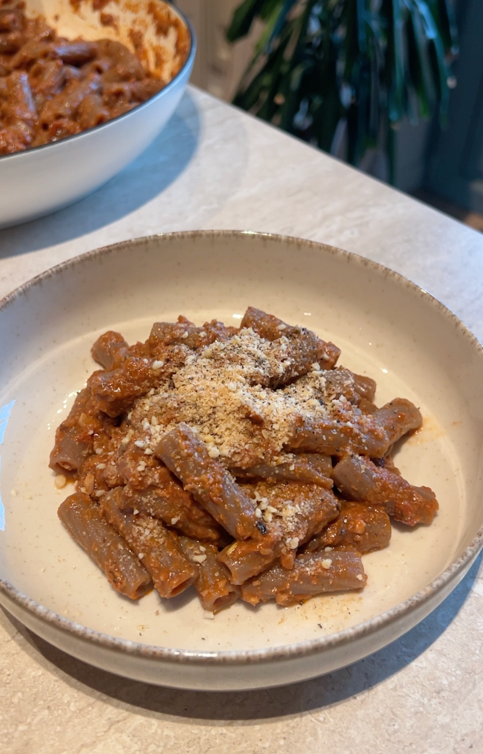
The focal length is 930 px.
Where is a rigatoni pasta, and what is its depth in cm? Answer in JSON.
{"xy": [235, 461], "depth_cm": 34.4}
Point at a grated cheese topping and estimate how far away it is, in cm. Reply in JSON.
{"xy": [239, 400], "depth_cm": 35.4}
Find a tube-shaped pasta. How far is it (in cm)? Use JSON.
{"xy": [359, 431], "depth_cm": 35.9}
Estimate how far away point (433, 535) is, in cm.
35.1
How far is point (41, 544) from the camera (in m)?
0.35
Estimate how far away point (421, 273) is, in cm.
46.8
